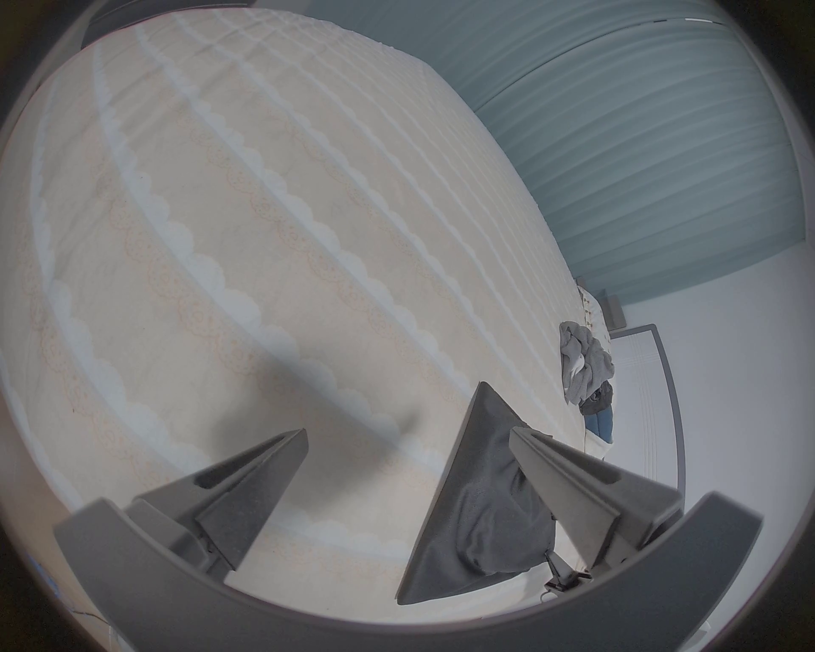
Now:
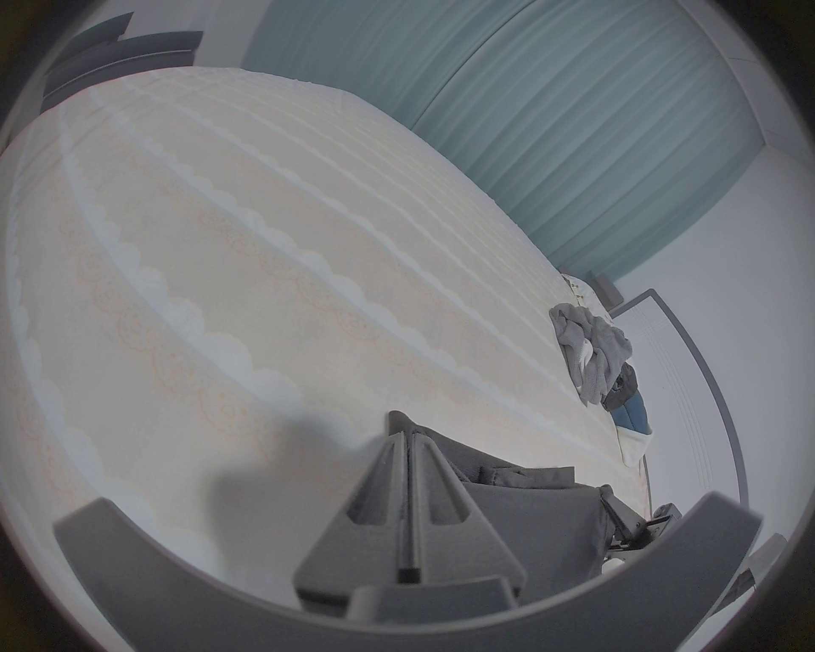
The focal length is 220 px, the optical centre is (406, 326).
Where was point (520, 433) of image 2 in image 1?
[527, 405]
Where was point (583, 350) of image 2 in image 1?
[576, 363]
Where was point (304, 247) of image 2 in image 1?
[446, 274]
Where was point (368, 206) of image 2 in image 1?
[468, 234]
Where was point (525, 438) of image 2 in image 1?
[528, 409]
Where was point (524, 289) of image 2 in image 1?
[546, 304]
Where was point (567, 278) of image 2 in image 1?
[582, 291]
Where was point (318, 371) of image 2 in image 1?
[458, 353]
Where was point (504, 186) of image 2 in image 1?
[547, 191]
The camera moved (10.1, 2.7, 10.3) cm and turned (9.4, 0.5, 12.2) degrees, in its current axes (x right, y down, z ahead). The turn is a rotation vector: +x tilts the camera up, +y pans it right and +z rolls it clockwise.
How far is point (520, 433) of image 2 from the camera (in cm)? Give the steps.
Match in image 1: (527, 405)
Lens distortion: too large to triangulate
Depth by eye ~ 17.1 cm
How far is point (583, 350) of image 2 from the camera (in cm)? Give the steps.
Match in image 1: (576, 363)
Lens distortion: too large to triangulate
Depth by eye ~ 34.1 cm
